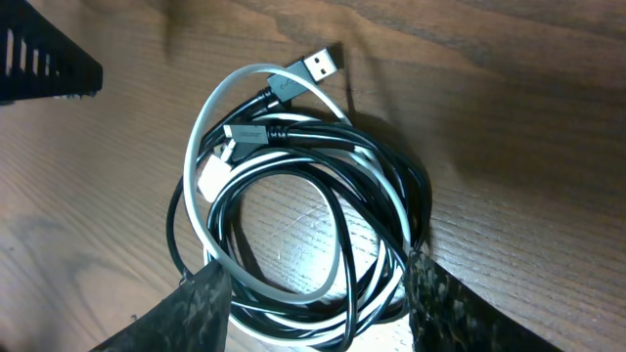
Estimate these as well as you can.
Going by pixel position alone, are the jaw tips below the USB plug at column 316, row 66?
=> Yes.
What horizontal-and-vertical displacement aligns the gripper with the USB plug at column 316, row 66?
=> Jog 0.3 centimeters to the right and 5.5 centimeters up.
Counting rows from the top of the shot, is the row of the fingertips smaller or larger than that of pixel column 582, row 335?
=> The row number is smaller for the fingertips.
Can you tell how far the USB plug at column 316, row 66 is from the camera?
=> Maybe 15.2 centimeters.
